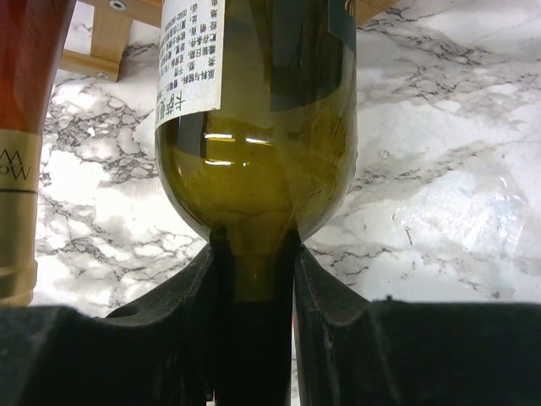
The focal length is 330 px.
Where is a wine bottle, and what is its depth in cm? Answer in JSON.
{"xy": [256, 118], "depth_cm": 9.3}
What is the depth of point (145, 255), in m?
0.246
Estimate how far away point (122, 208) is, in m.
0.254
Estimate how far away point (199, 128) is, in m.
0.094
